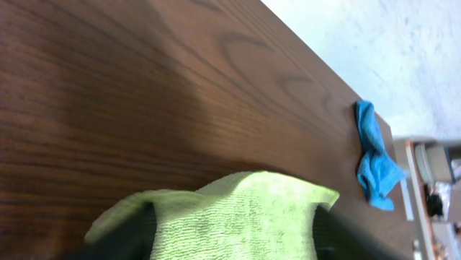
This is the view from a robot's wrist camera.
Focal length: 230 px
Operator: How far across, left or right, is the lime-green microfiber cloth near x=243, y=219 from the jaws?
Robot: Right 1.1 cm
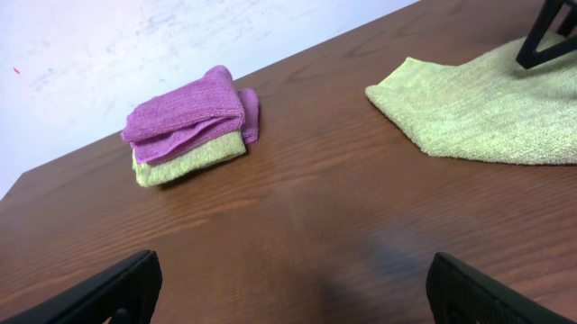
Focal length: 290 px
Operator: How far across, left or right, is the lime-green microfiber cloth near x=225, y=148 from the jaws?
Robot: Left 8.4 cm
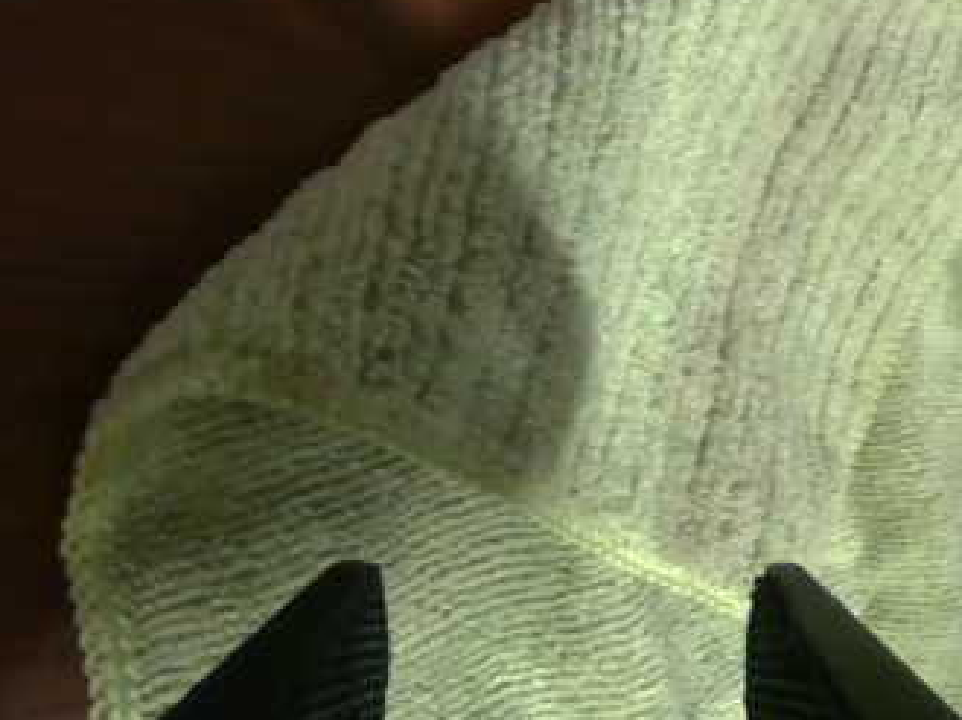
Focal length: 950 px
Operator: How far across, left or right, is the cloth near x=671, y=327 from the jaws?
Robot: Right 2.0 cm
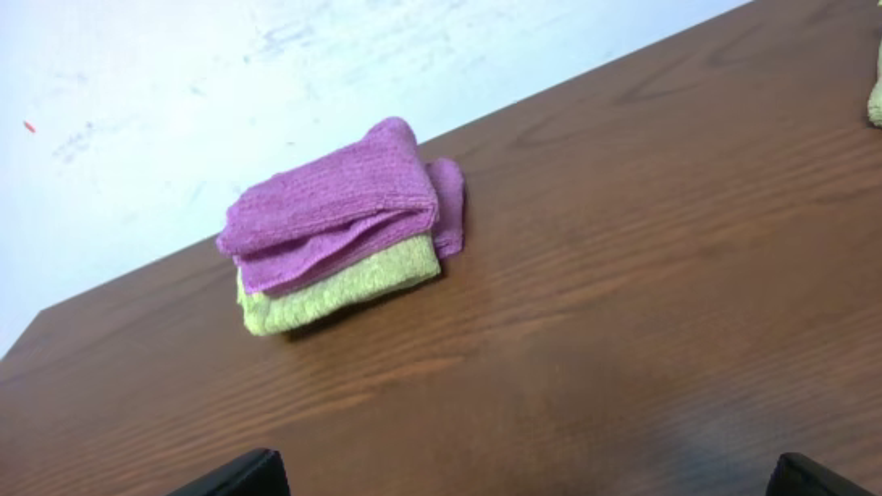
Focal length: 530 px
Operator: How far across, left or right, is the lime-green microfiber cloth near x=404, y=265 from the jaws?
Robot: Left 8.4 cm
